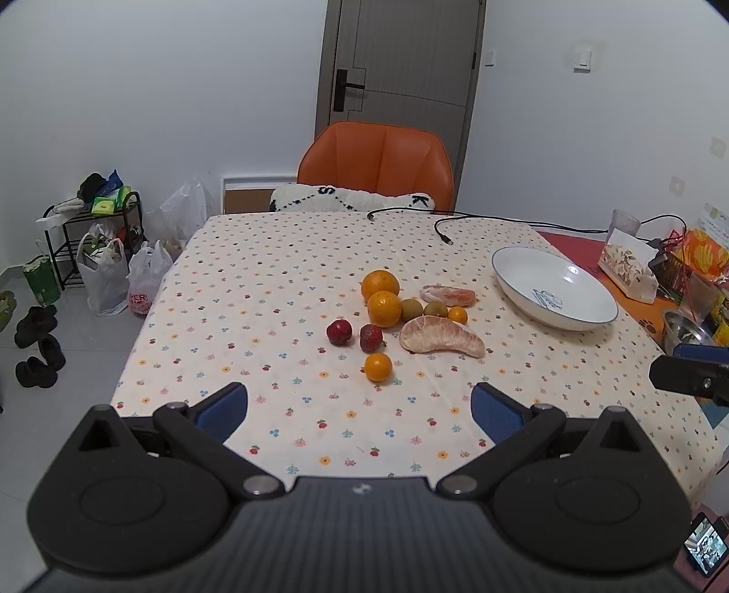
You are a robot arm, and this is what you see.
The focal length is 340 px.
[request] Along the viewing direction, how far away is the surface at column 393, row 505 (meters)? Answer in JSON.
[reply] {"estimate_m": 0.05}
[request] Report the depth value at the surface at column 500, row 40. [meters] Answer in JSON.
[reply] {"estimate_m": 1.29}
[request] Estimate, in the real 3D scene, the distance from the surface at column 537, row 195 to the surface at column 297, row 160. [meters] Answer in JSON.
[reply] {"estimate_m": 1.23}
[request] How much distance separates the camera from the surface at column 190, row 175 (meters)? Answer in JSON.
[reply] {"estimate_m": 1.60}
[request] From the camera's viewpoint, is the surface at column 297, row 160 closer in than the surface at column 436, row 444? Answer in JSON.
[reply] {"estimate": false}
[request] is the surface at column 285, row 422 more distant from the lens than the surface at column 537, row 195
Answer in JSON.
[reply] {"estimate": false}
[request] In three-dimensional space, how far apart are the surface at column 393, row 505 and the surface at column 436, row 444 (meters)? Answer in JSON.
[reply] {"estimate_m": 0.21}
